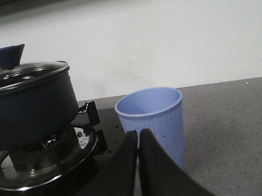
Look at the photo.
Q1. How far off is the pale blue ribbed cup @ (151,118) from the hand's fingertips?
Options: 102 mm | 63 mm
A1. 102 mm

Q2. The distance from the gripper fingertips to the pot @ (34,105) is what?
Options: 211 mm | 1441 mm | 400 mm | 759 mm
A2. 211 mm

